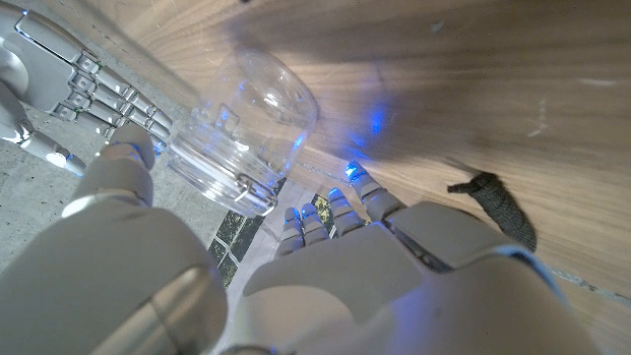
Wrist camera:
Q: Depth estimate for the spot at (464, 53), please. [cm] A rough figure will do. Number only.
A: 8
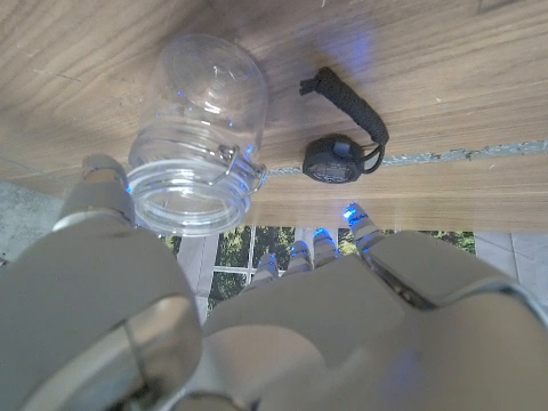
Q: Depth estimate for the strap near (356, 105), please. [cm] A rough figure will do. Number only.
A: 18
